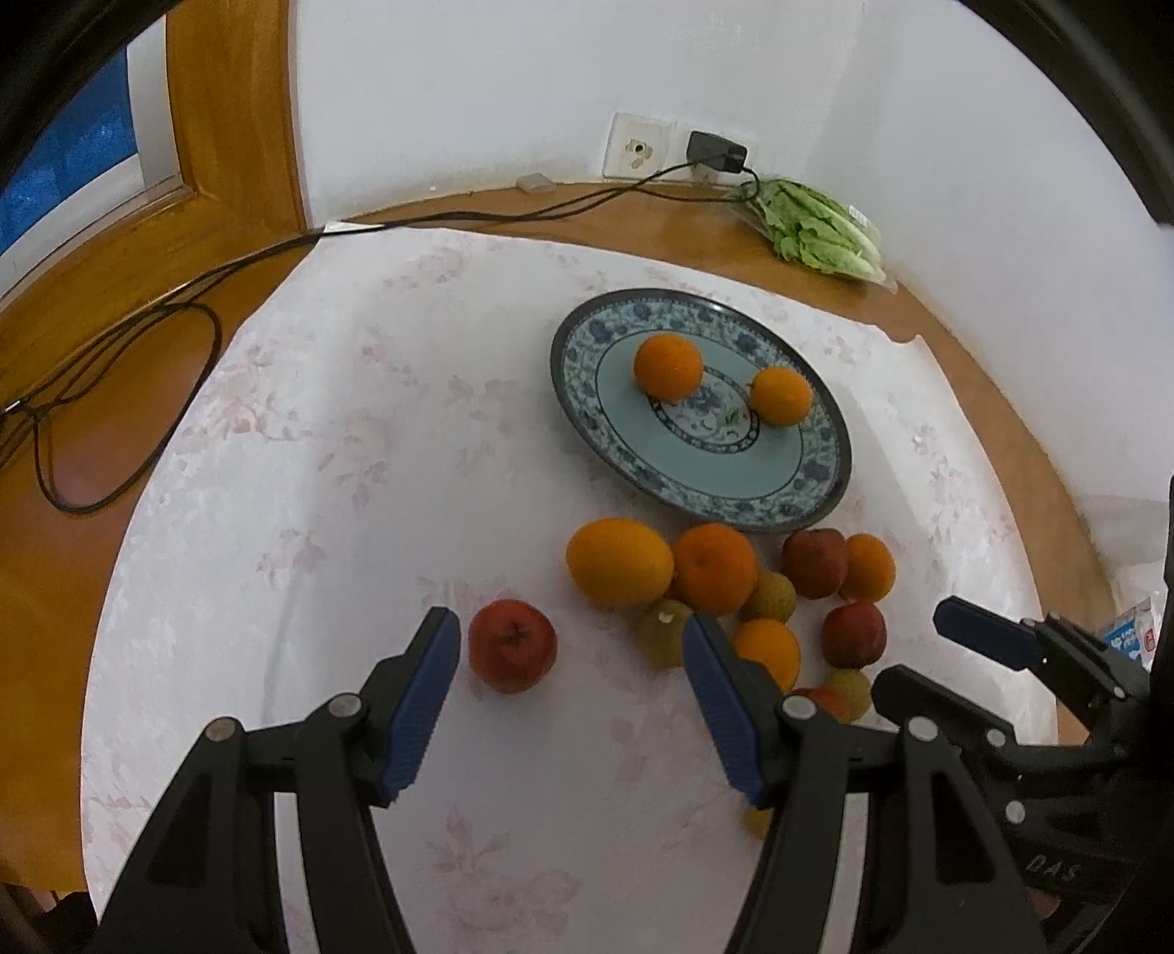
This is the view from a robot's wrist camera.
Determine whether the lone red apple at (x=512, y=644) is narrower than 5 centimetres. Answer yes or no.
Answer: Yes
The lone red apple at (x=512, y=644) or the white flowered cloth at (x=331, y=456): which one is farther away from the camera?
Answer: white flowered cloth
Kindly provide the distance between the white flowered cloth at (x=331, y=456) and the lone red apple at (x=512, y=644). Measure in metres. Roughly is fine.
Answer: 0.12
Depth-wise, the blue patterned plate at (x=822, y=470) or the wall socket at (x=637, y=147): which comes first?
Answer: blue patterned plate
